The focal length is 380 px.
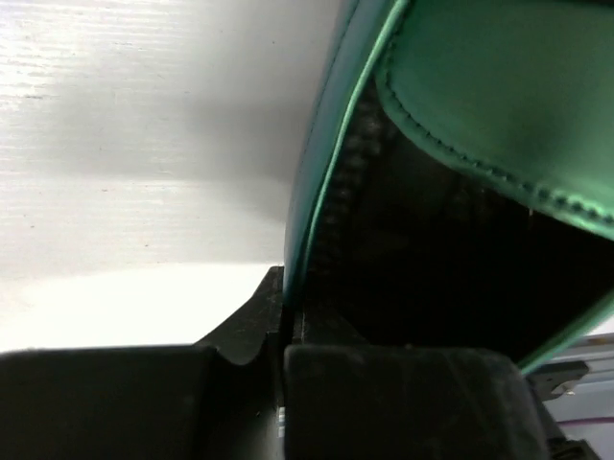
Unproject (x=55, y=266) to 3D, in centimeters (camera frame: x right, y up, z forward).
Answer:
(-12.7, -1.6, 18.6)

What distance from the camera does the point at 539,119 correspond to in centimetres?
8.2

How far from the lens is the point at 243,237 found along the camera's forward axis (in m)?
0.197

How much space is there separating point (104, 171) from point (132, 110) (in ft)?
0.102

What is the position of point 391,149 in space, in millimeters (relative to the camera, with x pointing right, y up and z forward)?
(31, 32, 142)

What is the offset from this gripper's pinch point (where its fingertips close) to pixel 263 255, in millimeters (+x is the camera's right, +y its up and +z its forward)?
(-20, 5, 59)

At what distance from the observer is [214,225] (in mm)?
189

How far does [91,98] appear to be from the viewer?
0.455 ft

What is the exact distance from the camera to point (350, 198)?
0.491 feet

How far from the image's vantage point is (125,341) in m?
0.234

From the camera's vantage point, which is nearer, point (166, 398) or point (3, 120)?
point (166, 398)

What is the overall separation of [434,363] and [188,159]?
15.1 centimetres

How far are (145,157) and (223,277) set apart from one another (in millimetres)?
82

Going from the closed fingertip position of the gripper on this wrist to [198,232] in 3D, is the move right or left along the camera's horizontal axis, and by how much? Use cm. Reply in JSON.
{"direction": "left", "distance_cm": 5.1}

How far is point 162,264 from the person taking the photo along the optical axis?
199 mm

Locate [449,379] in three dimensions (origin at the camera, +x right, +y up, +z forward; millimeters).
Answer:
(12, -12, 32)

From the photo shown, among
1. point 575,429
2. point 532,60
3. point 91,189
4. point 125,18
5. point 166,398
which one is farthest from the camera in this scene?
point 575,429

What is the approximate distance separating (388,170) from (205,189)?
0.274ft

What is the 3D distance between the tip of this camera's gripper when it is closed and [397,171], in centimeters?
5.8

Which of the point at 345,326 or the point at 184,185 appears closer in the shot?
the point at 345,326

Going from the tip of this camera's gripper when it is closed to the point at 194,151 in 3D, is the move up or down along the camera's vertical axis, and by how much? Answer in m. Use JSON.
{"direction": "up", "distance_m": 0.052}

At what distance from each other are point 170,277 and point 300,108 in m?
0.116

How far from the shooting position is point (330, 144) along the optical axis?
0.277 feet

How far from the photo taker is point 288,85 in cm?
15.0

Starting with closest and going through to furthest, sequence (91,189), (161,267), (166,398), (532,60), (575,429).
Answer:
(166,398) → (532,60) → (91,189) → (161,267) → (575,429)

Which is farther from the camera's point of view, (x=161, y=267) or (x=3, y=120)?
(x=161, y=267)

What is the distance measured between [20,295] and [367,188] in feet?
0.612
